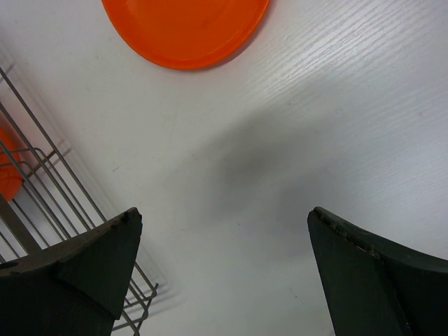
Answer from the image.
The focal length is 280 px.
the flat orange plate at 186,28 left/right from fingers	3.0 centimeters to the left
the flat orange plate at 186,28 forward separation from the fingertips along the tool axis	14.9 centimeters
